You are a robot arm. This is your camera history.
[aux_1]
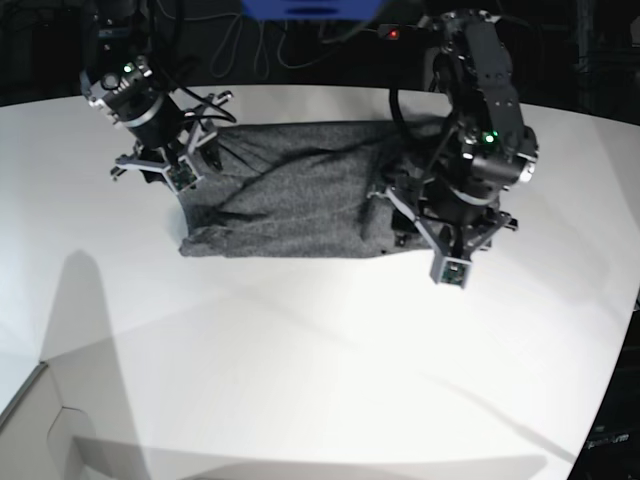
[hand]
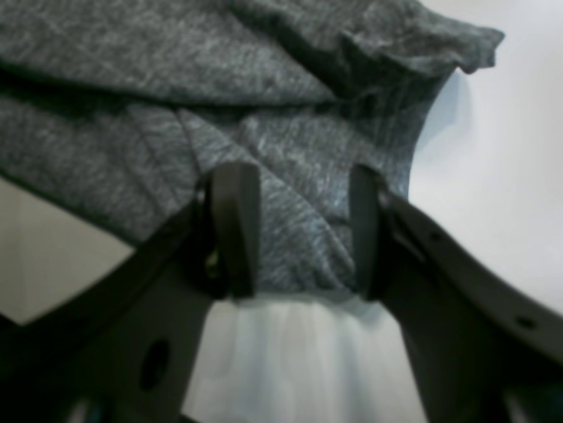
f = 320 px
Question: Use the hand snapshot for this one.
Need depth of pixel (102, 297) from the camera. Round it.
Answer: 6 centimeters

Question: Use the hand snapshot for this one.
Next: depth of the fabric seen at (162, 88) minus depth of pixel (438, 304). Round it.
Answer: 8 centimeters

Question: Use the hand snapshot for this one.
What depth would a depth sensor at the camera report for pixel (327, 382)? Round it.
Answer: 16 centimeters

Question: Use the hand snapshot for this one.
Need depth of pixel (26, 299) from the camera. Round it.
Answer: 14 centimeters

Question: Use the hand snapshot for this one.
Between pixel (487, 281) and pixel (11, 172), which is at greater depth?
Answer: pixel (11, 172)

